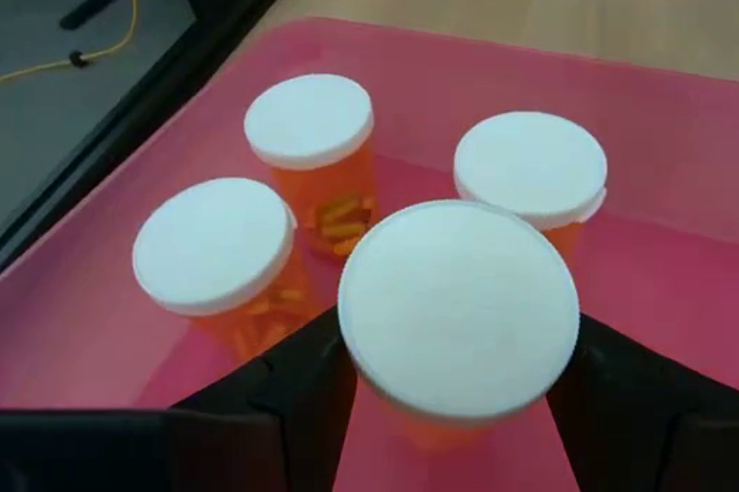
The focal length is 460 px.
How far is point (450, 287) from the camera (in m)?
0.097
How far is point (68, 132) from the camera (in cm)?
150.8
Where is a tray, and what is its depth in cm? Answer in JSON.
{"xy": [718, 260], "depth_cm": 18.9}
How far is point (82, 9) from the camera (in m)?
2.076
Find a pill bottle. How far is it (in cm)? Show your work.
Pixel: (217, 260)
Opposite edges: (166, 309), (293, 222)
Apparent span = sqrt((293 - 166)^2 + (309 - 222)^2) = 154 px
True span ≈ 4.2 cm
Depth = focal length * true span / apparent span = 460 * 4.2 / 154 = 12.5 cm
